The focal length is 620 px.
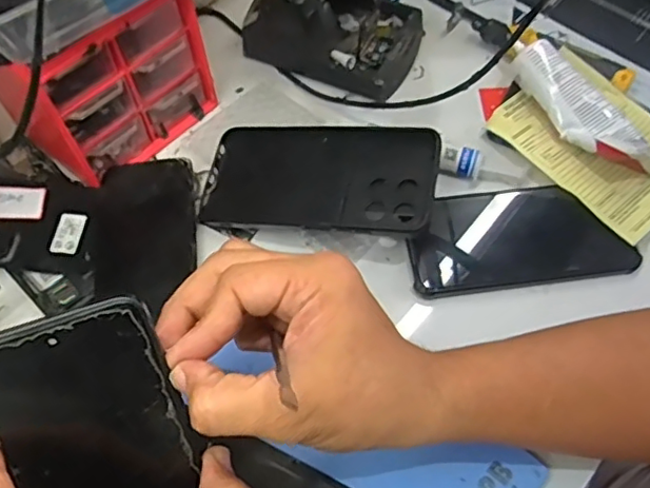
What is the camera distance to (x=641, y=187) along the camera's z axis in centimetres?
46.0

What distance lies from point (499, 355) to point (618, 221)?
19.5cm

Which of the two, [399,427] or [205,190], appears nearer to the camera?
[399,427]

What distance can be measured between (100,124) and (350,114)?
18.9 centimetres

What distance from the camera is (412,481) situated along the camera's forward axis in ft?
1.192

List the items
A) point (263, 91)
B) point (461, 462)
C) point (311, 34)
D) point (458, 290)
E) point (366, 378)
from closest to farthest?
point (366, 378) < point (461, 462) < point (458, 290) < point (311, 34) < point (263, 91)

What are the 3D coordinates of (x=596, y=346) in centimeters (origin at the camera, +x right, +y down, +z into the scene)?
(14.8, 5.6, 32.8)

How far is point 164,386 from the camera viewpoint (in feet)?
0.918

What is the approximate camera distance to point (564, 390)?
0.309 metres

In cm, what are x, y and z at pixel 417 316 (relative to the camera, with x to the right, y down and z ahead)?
(6.6, 5.1, 43.2)

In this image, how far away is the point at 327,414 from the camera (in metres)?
0.263

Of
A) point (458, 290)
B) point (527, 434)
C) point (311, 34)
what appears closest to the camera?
point (527, 434)

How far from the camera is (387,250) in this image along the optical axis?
1.470ft

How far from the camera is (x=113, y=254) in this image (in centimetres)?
43.9

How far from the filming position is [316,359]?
0.875ft

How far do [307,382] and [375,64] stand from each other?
33.7 centimetres

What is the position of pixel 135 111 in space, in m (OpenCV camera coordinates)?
(-0.137, -0.096, 0.459)

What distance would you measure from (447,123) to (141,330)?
32.9 centimetres

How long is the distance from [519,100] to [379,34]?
0.139 m

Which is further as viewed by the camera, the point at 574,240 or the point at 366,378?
the point at 574,240

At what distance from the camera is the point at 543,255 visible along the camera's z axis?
0.434m

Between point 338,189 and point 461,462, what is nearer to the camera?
point 461,462

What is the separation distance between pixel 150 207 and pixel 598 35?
0.420 metres
